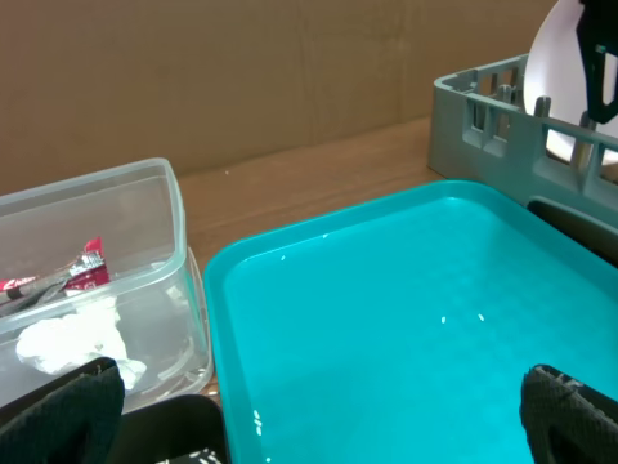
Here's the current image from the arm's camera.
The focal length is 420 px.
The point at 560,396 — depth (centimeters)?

7.9 centimeters.

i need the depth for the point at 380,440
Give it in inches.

9.6 inches.

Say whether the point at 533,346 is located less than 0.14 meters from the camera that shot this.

No.

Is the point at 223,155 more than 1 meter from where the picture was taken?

No.

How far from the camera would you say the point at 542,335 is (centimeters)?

28.3 centimeters.

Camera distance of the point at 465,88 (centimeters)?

48.4 centimeters.

